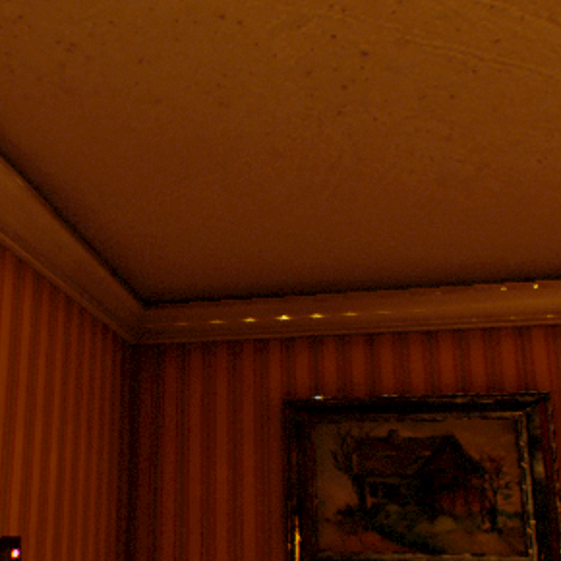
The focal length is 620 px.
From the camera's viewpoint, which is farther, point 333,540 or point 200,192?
point 333,540

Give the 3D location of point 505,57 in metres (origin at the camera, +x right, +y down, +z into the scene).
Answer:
(0.60, -0.59, 1.93)

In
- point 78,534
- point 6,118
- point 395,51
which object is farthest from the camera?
point 78,534

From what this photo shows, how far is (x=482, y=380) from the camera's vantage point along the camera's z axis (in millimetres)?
3567

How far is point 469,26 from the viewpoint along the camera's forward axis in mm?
1807

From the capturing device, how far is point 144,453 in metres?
3.57

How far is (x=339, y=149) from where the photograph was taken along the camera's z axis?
231 centimetres

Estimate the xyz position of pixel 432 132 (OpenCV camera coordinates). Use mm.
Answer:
(482, -465, 2248)

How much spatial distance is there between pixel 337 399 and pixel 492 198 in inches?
54.2

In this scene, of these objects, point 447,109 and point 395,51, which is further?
point 447,109

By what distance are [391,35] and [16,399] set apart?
1.79 m

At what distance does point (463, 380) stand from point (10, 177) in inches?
102

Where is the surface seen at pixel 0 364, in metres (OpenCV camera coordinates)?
(-1.07, 0.32, 2.22)

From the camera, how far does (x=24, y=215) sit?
2.40 metres

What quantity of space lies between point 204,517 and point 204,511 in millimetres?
33

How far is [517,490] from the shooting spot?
3330 millimetres

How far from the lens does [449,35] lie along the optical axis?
1.83 metres

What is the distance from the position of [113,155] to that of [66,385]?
1151mm

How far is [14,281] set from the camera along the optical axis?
240 centimetres

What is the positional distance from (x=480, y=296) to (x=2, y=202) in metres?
2.56

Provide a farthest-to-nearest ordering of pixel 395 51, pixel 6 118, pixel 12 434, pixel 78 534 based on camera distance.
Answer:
pixel 78 534, pixel 12 434, pixel 6 118, pixel 395 51

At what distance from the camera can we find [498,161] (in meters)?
2.45

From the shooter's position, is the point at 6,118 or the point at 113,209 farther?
the point at 113,209
